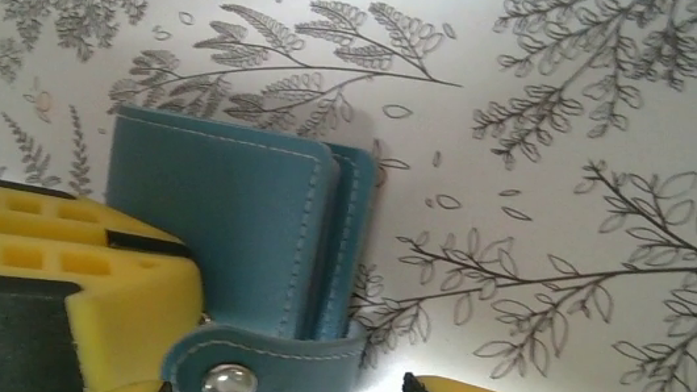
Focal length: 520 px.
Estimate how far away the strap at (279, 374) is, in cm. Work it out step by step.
Real span ≈ 4.0 cm
Opposite edges: (163, 376), (355, 374)
Span in the image = √((355 − 163)² + (376 − 374)²) = 192 px
Depth = focal length × real span ÷ span in the image = 520 × 4.0 ÷ 192 = 10.8 cm
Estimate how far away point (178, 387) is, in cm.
9.7
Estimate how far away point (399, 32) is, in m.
0.12
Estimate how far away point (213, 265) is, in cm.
12.5
